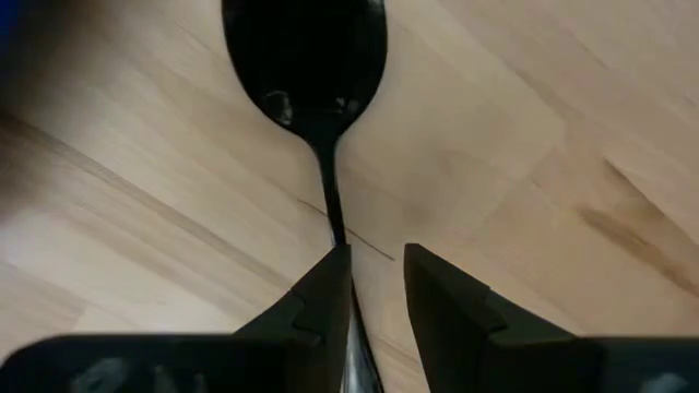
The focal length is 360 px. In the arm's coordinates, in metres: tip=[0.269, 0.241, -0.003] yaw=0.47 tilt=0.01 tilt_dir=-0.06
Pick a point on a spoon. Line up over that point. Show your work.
Spoon: pixel (307, 60)
Spot straight below the gripper: (377, 232)
Error right in the image ≈ -0.021 m
Error up in the image ≈ 0.056 m
Image right, in the arm's axes = (cos(yaw), sin(yaw)) = (cos(0.47), sin(0.47)) = (0.892, 0.453)
Image up, in the arm's axes = (-sin(yaw), cos(yaw)) = (-0.453, 0.892)
Move = error right × image right + error up × image up = -0.021 × (0.892, 0.453) + 0.056 × (-0.453, 0.892) = (-0.044, 0.040) m
Goal = tip + move = (0.269, 0.241) + (-0.044, 0.040) = (0.225, 0.281) m
Length of the move = √((-0.044)² + 0.040²) = 0.059 m
Lined up to begin with (within 0.02 m)? 0.059 ≥ 0.02, so no
